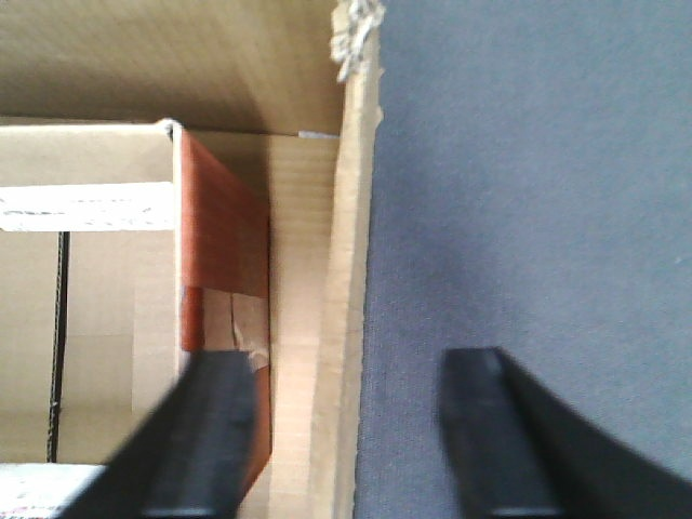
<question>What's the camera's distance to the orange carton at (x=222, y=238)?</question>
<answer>About 9.2 inches</answer>
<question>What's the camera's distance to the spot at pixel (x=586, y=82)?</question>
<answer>About 13.4 inches</answer>
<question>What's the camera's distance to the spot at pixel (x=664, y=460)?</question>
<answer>About 12.2 inches</answer>
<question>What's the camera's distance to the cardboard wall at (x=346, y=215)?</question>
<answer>About 5.6 inches</answer>
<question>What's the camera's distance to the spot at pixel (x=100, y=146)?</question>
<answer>About 7.9 inches</answer>
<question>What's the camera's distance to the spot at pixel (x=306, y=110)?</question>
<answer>About 10.6 inches</answer>
